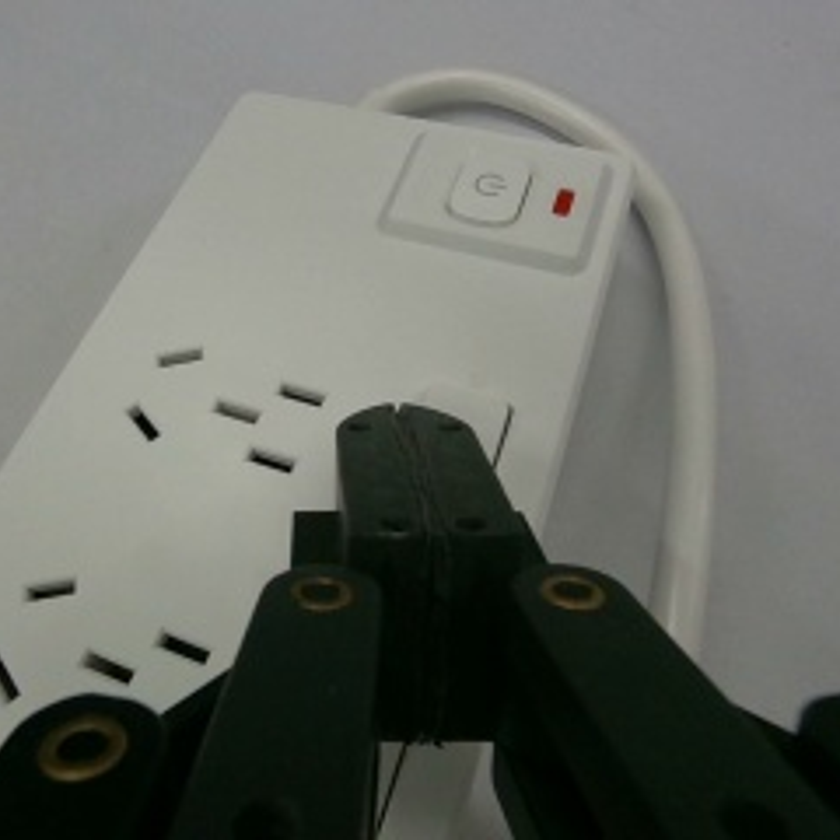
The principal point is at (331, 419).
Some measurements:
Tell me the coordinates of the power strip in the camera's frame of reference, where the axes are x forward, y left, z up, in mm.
(139, -8, 29)
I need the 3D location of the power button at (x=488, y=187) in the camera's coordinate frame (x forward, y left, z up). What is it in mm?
(142, -29, 43)
